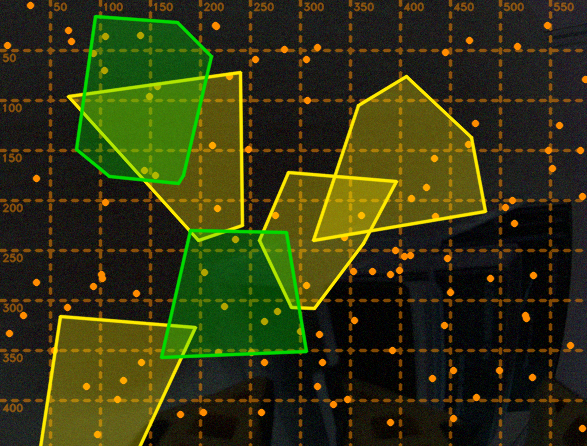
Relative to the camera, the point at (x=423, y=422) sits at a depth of 6 cm.
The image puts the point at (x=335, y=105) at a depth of 13 cm.
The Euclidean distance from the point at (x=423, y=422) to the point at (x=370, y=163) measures 11 cm.
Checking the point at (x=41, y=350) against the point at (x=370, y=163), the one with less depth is the point at (x=41, y=350).
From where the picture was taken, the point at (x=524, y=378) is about 9 cm away.
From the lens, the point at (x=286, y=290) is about 9 cm away.
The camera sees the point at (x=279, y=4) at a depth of 11 cm.
